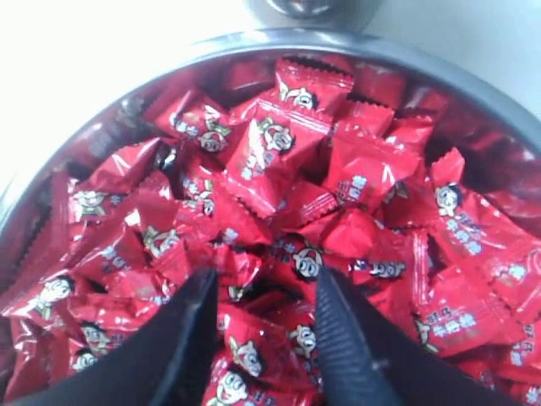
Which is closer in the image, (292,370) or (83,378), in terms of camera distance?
(83,378)

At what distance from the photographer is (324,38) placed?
0.152m

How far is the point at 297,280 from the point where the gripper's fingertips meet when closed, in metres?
0.036

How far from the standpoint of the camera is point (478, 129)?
0.477 ft

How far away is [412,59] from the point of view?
0.474 feet

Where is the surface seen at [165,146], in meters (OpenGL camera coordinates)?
(-0.041, 0.015, -0.165)

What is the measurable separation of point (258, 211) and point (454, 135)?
78mm

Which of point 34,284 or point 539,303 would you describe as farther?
point 34,284

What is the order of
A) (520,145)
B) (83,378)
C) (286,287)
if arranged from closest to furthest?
(83,378)
(520,145)
(286,287)

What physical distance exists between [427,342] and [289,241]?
2.35 inches

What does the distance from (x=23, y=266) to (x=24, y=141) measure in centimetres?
7.1

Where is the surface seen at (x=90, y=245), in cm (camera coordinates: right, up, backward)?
(-6.9, -2.3, -16.1)

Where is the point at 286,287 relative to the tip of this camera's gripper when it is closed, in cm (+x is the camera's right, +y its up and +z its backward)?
(0.7, -0.7, -3.7)

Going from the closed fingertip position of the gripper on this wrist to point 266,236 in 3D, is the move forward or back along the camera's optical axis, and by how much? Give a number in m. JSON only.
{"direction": "forward", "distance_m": 0.024}

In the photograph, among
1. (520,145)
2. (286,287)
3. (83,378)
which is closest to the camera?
(83,378)

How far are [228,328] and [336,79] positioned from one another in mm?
98

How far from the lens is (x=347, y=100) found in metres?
0.164

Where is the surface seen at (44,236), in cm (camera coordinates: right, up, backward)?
(-8.9, -2.0, -16.6)

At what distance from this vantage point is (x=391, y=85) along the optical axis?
154 mm

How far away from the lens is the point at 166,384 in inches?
2.52

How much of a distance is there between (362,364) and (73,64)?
0.660 feet

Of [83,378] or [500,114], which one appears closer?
[83,378]

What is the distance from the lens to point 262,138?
15.0 cm

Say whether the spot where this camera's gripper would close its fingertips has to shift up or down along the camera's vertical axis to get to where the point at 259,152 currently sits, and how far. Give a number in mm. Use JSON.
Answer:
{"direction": "up", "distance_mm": 44}

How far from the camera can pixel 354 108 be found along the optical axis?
0.537 ft

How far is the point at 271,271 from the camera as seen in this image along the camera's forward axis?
155 mm

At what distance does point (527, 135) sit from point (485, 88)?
0.020m
